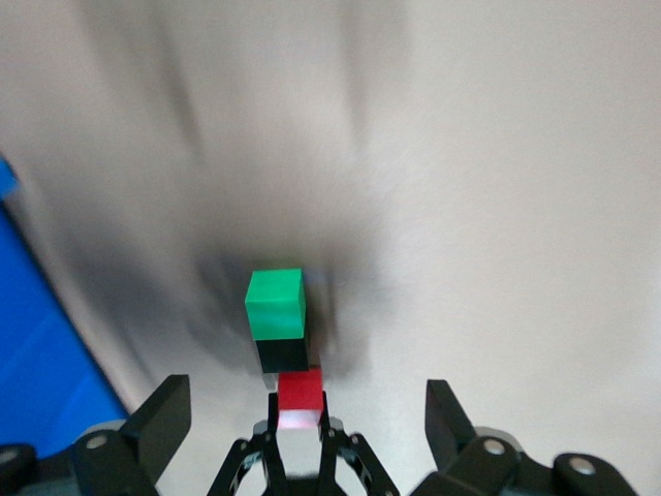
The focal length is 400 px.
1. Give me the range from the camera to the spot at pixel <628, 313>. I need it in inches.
Looks like 10.9 in.
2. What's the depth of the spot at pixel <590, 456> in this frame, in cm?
Somewhere near 9.8 cm.
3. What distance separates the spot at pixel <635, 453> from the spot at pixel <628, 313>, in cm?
19.5 cm or so.
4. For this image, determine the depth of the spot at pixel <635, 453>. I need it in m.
That's 0.376 m.
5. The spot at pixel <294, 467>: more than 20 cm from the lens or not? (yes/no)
yes
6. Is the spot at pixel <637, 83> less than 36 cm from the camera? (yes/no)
yes
